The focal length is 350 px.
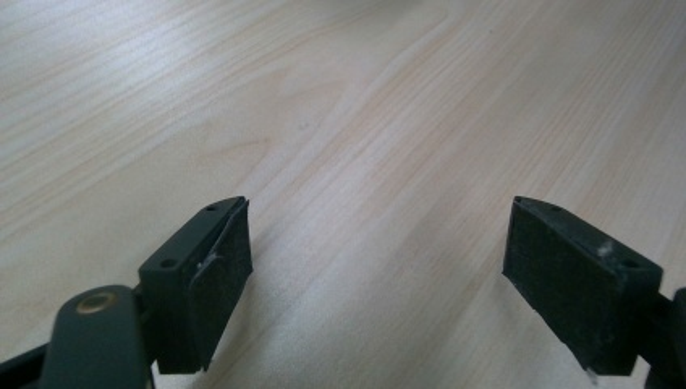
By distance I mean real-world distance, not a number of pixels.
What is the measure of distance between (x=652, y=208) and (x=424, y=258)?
3.61 inches

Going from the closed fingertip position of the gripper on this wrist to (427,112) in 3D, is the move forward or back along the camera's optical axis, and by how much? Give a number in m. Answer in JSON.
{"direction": "forward", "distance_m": 0.030}

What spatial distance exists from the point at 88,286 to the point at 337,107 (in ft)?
0.338

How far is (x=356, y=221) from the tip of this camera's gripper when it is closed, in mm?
7

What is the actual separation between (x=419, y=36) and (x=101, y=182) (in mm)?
145

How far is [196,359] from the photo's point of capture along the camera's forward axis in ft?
0.212

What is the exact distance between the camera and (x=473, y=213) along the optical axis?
0.405 ft

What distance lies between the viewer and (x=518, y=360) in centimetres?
10.2

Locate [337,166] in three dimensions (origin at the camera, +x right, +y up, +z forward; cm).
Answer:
(-0.2, 1.0, 12.8)

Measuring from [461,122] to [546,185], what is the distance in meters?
0.040

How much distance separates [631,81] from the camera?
0.162 m

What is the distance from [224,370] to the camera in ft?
0.313

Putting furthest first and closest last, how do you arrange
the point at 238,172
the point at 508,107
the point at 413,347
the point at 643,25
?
the point at 643,25, the point at 508,107, the point at 238,172, the point at 413,347

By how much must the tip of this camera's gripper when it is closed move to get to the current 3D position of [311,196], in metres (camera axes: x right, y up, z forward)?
(-0.021, 0.007, 0.008)

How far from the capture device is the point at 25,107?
0.130 m

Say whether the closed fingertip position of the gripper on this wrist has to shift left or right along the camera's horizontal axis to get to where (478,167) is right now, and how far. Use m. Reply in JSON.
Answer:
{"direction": "right", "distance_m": 0.041}

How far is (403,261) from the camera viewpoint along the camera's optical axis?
0.372 ft

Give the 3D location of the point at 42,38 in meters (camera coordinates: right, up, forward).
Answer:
(-0.127, 0.066, 0.147)

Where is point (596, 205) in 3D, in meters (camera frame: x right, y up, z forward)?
(0.093, -0.004, 0.129)

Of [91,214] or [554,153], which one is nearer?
[91,214]

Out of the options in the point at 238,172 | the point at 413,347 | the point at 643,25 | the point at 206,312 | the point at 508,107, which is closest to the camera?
the point at 206,312

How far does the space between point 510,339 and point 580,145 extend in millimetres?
87

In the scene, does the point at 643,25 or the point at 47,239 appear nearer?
the point at 47,239

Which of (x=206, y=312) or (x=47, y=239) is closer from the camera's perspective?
(x=206, y=312)

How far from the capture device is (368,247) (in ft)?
0.377

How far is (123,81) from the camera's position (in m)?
0.139

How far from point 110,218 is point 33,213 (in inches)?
0.96
